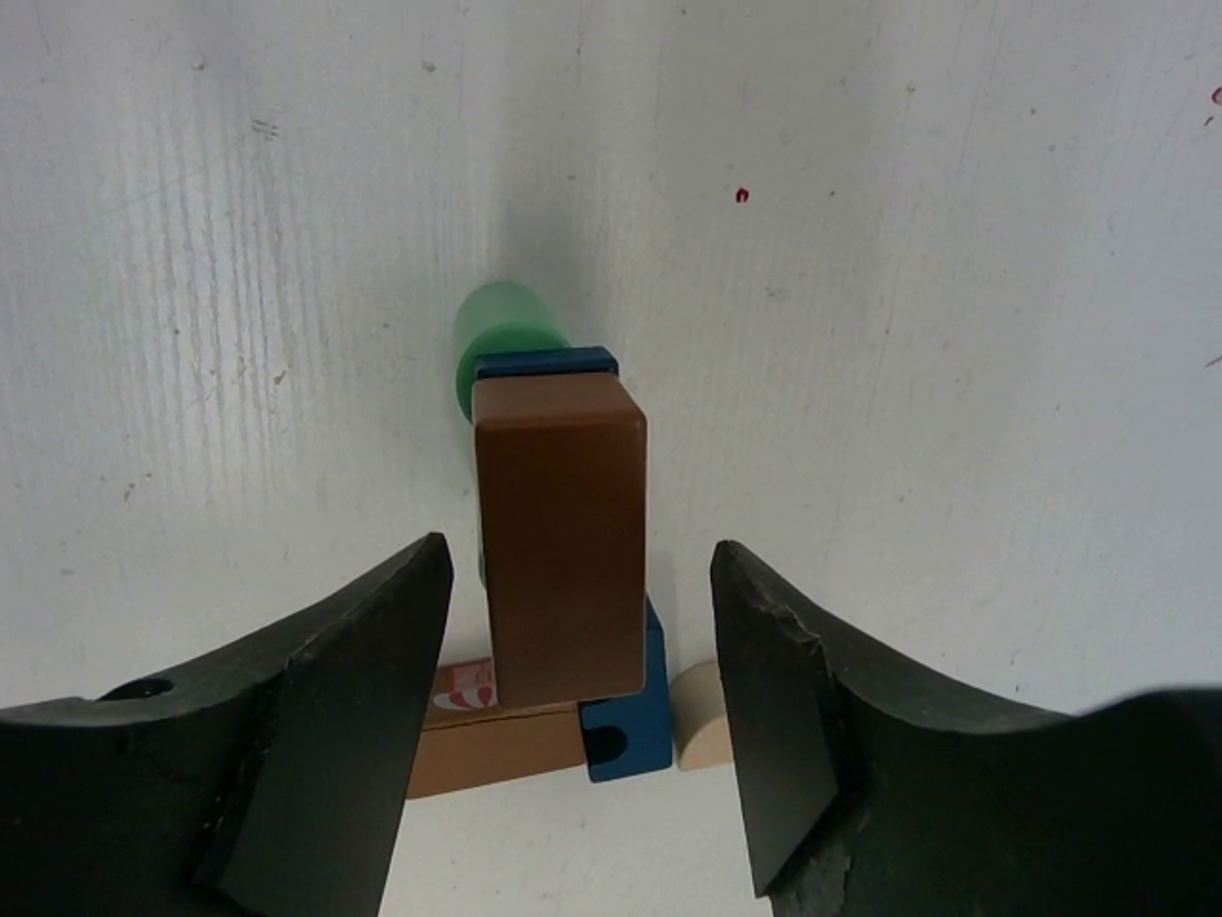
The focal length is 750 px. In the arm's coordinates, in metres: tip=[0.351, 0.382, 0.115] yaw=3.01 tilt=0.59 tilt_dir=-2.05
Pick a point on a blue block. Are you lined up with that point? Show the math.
Blue block: at (575, 358)
Spot straight below the gripper: (580, 553)
Offset right in the image ≈ 0.002 m
Offset up in the image ≈ 0.036 m
Image right, in the arm's axes = (cos(yaw), sin(yaw)) = (cos(3.01), sin(3.01)) = (-0.991, 0.131)
Image up, in the arm's axes = (-sin(yaw), cos(yaw)) = (-0.131, -0.991)
Move = offset right × image right + offset up × image up = 0.002 × (-0.991, 0.131) + 0.036 × (-0.131, -0.991) = (-0.007, -0.035) m
Goal = tip + move = (0.351, 0.382) + (-0.007, -0.035) = (0.344, 0.347) m
Length of the move = √((-0.007)² + (-0.035)²) = 0.036 m
Lined up (within 0.02 m)? 0.036 ≥ 0.02, so no
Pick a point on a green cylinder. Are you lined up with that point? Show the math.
Green cylinder: at (503, 316)
Spot straight below the gripper: (580, 553)
Offset right in the image ≈ -0.010 m
Offset up in the image ≈ 0.041 m
Image right, in the arm's axes = (cos(yaw), sin(yaw)) = (cos(3.01), sin(3.01)) = (-0.991, 0.131)
Image up, in the arm's axes = (-sin(yaw), cos(yaw)) = (-0.131, -0.991)
Move = offset right × image right + offset up × image up = -0.010 × (-0.991, 0.131) + 0.041 × (-0.131, -0.991) = (0.005, -0.042) m
Goal = tip + move = (0.351, 0.382) + (0.005, -0.042) = (0.356, 0.340) m
Length of the move = √(0.005² + (-0.042)²) = 0.042 m
Lined up (within 0.02 m)? 0.042 ≥ 0.02, so no
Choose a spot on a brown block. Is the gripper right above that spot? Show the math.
Brown block: at (558, 438)
Spot straight below the gripper: (580, 553)
Offset right in the image ≈ -0.007 m
Offset up in the image ≈ 0.028 m
Image right, in the arm's axes = (cos(yaw), sin(yaw)) = (cos(3.01), sin(3.01)) = (-0.991, 0.131)
Image up, in the arm's axes = (-sin(yaw), cos(yaw)) = (-0.131, -0.991)
Move = offset right × image right + offset up × image up = -0.007 × (-0.991, 0.131) + 0.028 × (-0.131, -0.991) = (0.003, -0.029) m
Goal = tip + move = (0.351, 0.382) + (0.003, -0.029) = (0.354, 0.353) m
Length of the move = √(0.003² + (-0.029)²) = 0.029 m
Lined up (within 0.02 m)? 0.029 ≥ 0.02, so no
